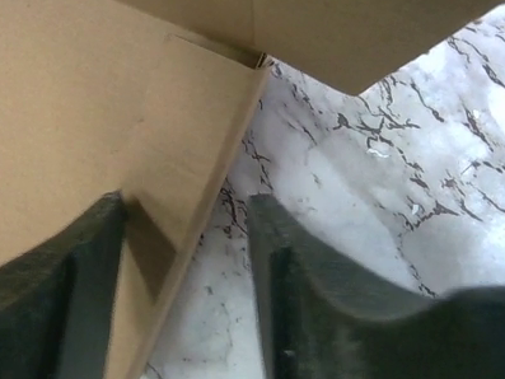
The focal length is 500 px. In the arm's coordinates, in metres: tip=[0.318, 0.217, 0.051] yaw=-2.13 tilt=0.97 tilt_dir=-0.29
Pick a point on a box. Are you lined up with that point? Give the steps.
Box: pixel (43, 17)
Spot straight below the gripper: (185, 202)
Offset right in the image ~ -0.056 m
Offset up in the image ~ 0.064 m
Image right, in the arm's axes = (cos(yaw), sin(yaw)) = (cos(-2.13), sin(-2.13)) = (-0.531, -0.848)
Image up, in the arm's axes = (-sin(yaw), cos(yaw)) = (0.848, -0.531)
Move = offset right * image right + offset up * image up = -0.056 * (-0.531, -0.848) + 0.064 * (0.848, -0.531) = (0.084, 0.014) m
Goal = tip + move = (0.318, 0.217) + (0.084, 0.014) = (0.402, 0.231) m
Distance to move = sqrt(0.084**2 + 0.014**2) = 0.085 m
Lined up (within 0.02 m)? 0.085 >= 0.02, so no
